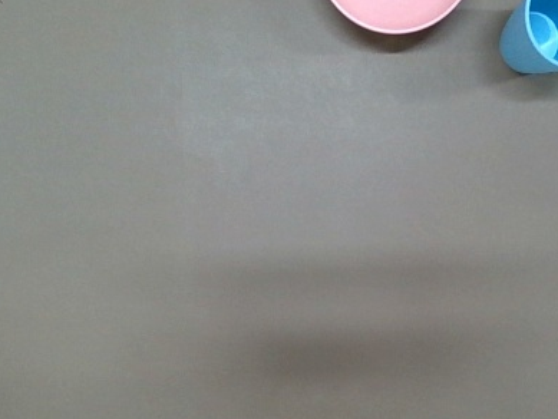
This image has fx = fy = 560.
what's the real distance pixel [231, 92] to pixel [438, 128]
(A) 0.115 m
(B) 0.197 m

(B)

Let me know the depth of pixel [438, 128].
(A) 0.796 m
(B) 0.522 m

(B)

Could you tell me how far apart pixel [98, 336] and pixel [451, 343] really are?
(A) 1.393 m
(B) 2.759 m
(C) 0.355 m
(D) 0.703 m

(C)

From pixel [478, 53], how far is pixel [538, 251]?
(A) 0.197 m
(B) 0.106 m

(A)

Depth to pixel [289, 174], please.
(A) 3.340 m
(B) 1.816 m
(C) 0.537 m
(D) 0.987 m

(C)

From where this photo was taken, how far away is pixel [478, 53]?
(A) 0.855 m
(B) 0.515 m

(B)

How far is pixel [538, 251] from me, looking through this camera?
(A) 0.522 m
(B) 0.258 m
(C) 1.059 m
(D) 2.146 m

(A)

